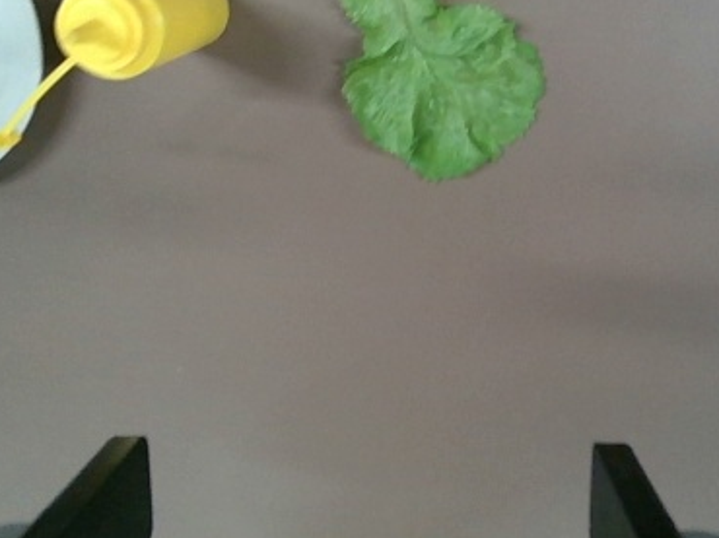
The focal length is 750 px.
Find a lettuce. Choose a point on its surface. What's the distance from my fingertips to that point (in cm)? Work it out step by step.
Where the fingertips would meet: pixel (377, 459), depth ≈ 16.4 cm
Lettuce: pixel (438, 72), depth ≈ 47.3 cm
Forward = object depth − fingertip depth = 47.3 − 16.4 = 30.9 cm
Right of the fingertips ≈ 1.8 cm
Down from the fingertips ≈ -13.1 cm
Distance = √(forward² + right² + down²) = √(30.9² + 1.8² + (-13.1)²) = 33.6 cm
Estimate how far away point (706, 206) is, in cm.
50.3
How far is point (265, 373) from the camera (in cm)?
54.9
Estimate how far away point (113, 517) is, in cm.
13.3
